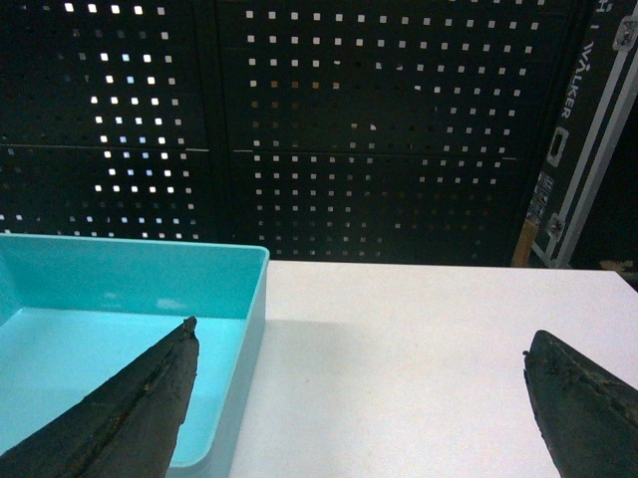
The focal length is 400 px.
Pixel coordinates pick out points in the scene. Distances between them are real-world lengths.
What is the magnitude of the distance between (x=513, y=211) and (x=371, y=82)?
42.3 cm

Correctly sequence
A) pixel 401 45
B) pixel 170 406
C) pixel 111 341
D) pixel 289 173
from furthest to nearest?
pixel 289 173 → pixel 401 45 → pixel 111 341 → pixel 170 406

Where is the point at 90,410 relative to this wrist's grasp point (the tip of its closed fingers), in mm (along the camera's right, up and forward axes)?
(-50, -6, -31)

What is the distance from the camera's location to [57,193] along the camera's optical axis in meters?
0.814

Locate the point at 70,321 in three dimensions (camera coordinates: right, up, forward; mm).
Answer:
(-300, -87, 466)

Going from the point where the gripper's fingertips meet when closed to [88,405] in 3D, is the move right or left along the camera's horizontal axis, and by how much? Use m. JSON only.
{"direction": "left", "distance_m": 0.052}

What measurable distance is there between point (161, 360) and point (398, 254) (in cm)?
84.4

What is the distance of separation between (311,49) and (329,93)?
0.079 meters

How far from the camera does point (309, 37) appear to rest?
26.39 inches

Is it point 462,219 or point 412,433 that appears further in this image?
point 462,219

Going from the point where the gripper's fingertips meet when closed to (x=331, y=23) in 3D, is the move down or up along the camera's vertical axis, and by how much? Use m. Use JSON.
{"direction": "up", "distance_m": 0.396}

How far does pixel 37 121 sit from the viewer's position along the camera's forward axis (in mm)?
738

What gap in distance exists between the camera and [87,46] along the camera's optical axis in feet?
2.206

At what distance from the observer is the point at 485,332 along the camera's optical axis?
47.9 centimetres

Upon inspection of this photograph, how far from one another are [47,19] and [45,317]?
50.8 cm

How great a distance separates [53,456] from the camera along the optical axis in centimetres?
6.1

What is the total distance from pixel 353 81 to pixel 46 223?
2.319 feet

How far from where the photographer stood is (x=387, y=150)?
0.783 meters

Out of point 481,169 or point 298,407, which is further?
point 481,169

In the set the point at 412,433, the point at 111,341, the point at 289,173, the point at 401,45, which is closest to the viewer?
the point at 412,433

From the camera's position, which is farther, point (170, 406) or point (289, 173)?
point (289, 173)

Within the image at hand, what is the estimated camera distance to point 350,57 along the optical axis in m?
0.689

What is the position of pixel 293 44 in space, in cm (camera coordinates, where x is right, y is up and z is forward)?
(-5.5, 34.6, 67.5)

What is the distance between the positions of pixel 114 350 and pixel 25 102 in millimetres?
568

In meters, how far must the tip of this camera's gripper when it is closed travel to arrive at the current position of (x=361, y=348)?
0.360

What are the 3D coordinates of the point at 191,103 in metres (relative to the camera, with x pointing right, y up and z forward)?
(-0.244, 0.263, 0.723)

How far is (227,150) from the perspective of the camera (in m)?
0.771
